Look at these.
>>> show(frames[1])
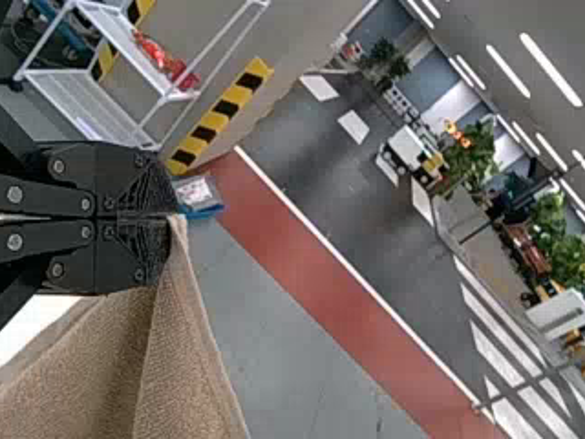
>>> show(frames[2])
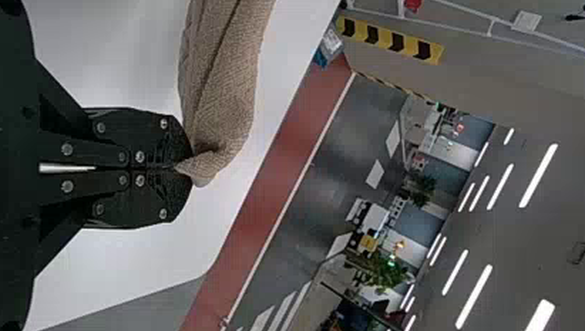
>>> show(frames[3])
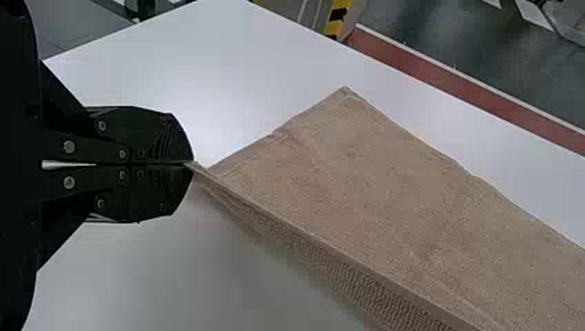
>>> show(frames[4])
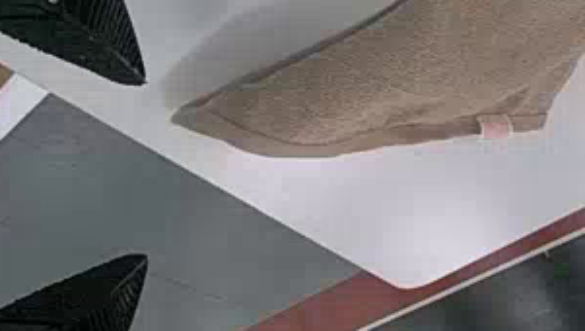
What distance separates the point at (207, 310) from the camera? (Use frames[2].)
267 cm

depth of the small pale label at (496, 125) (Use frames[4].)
32 cm

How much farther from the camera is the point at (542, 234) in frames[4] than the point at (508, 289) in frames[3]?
225 cm

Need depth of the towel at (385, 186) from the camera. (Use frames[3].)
32 cm

